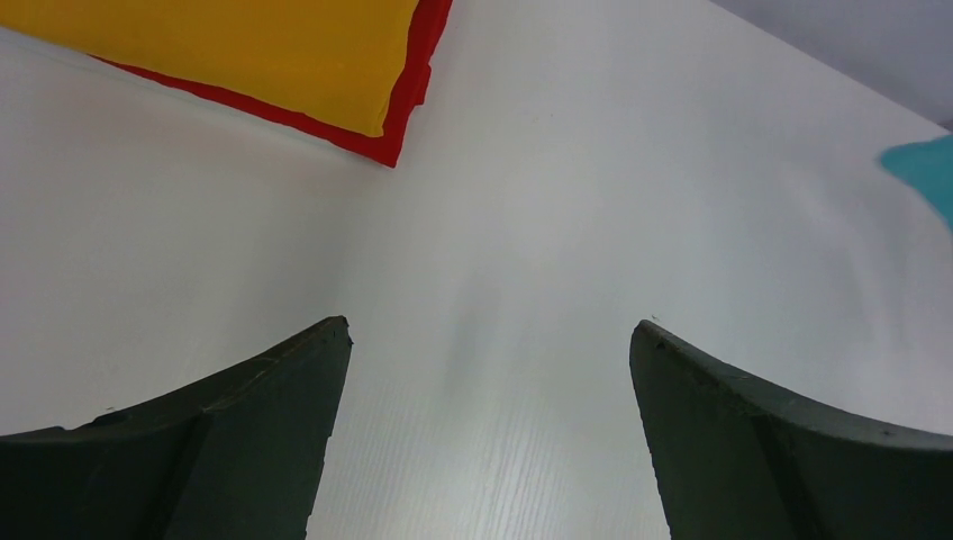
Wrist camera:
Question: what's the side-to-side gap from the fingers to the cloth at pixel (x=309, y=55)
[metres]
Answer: 0.100 metres to the left

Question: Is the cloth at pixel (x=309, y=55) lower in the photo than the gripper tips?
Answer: no

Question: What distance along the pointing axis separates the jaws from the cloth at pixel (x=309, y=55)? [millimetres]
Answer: about 189 millimetres

